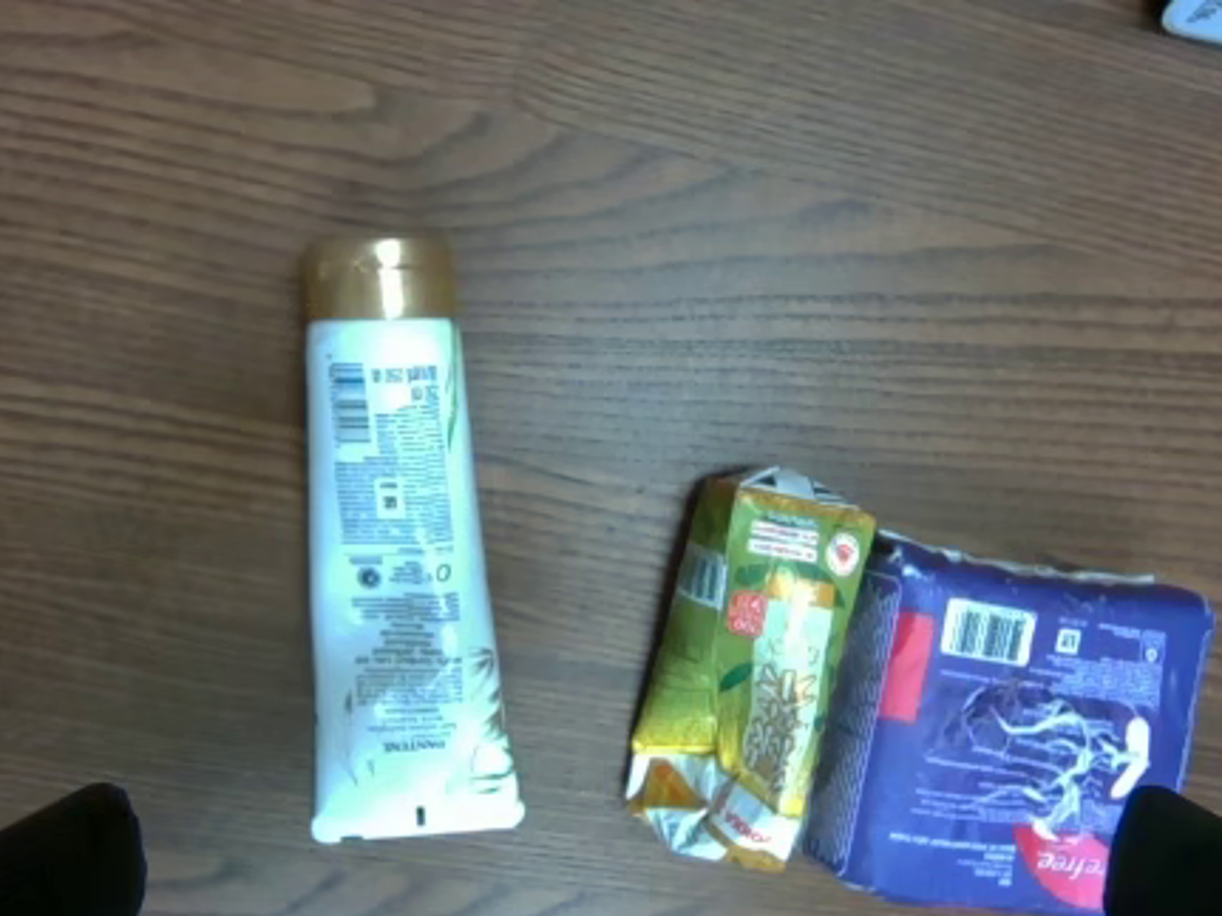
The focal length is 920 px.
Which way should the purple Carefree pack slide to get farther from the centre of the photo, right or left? right
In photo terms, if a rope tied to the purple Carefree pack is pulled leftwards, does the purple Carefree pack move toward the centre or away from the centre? toward the centre
